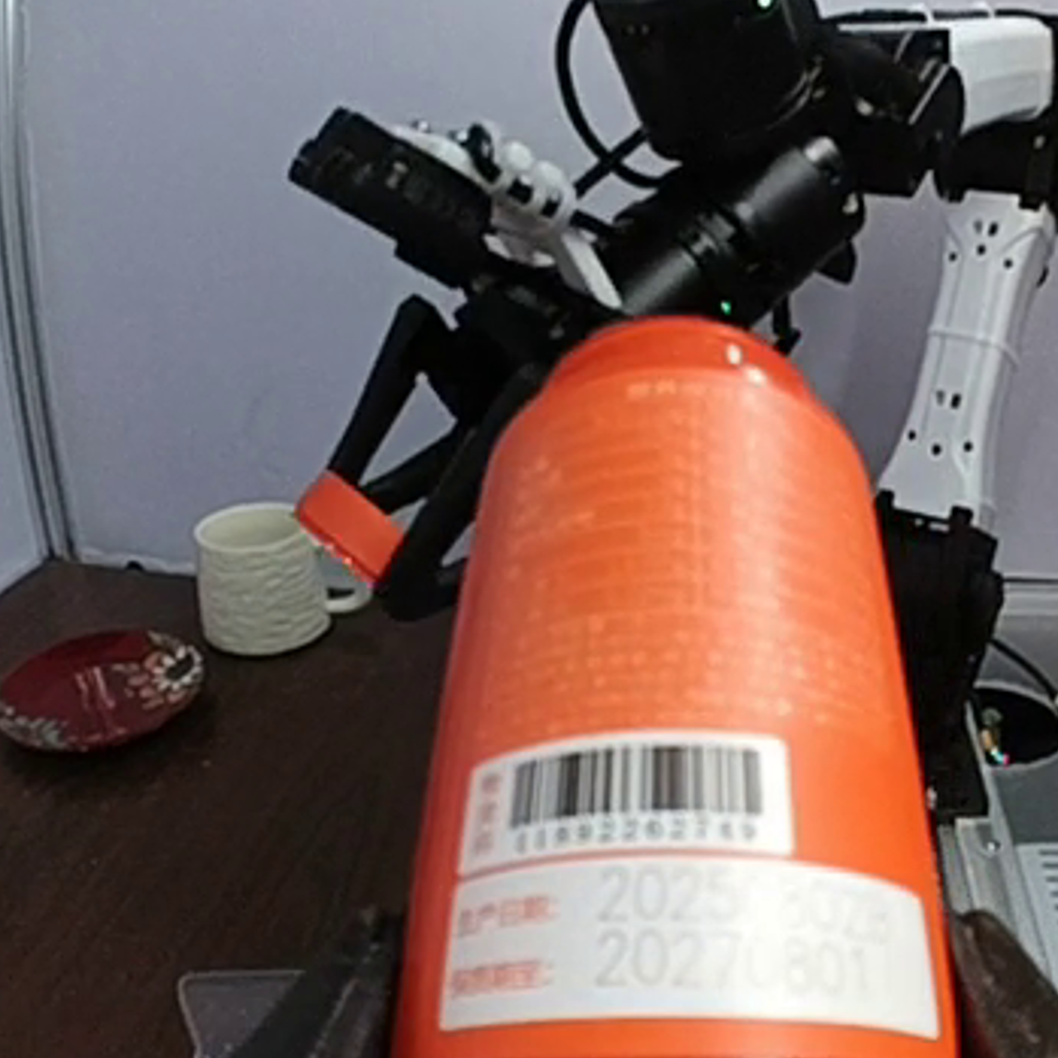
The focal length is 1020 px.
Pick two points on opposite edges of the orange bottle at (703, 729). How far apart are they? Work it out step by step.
True span ~ 4.4 cm
Edges: (441, 729), (907, 729)
Apparent span = 907 - 441 = 466 px
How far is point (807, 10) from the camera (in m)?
0.32
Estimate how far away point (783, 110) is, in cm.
30.4
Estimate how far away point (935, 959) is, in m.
0.08
